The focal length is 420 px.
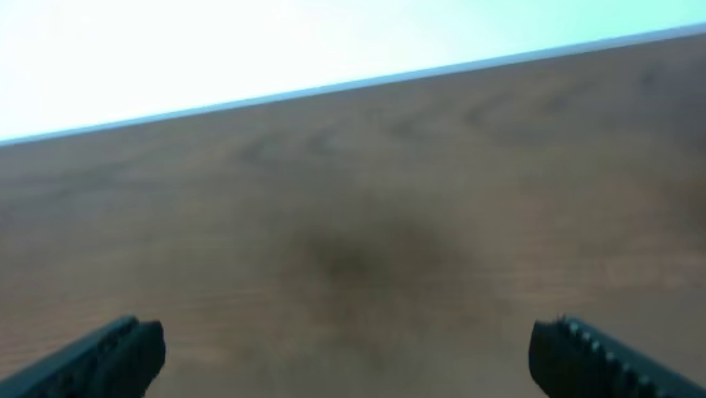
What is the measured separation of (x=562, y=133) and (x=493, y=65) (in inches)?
5.70

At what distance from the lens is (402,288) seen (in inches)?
16.46

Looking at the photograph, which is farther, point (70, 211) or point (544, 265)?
point (70, 211)

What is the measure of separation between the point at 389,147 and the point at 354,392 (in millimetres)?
281

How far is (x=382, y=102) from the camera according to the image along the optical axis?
1.860ft

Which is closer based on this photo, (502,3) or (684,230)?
(684,230)

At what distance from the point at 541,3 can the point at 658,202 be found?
28.2cm

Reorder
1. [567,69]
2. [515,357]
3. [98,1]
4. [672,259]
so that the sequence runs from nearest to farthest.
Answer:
[515,357], [672,259], [98,1], [567,69]

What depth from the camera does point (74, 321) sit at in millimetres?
427

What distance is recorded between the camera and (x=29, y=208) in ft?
1.694

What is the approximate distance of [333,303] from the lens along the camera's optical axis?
416mm

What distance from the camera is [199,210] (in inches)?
19.43

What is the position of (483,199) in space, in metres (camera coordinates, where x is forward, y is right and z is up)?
(0.467, 0.144, -0.001)

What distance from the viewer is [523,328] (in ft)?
1.269

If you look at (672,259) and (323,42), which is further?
(323,42)

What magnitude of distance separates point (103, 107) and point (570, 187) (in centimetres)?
60.0

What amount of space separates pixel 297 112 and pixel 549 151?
0.322 meters

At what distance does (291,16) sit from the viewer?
50.3 cm

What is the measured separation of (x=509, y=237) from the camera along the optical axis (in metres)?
0.439

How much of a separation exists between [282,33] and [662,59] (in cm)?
51.1

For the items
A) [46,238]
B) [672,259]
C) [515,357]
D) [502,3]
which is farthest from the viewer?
[502,3]

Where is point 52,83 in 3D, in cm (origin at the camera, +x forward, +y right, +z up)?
(52.9, -38.3, 14.7)

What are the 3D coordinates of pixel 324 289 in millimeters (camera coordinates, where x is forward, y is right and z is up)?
(424, -29, -90)
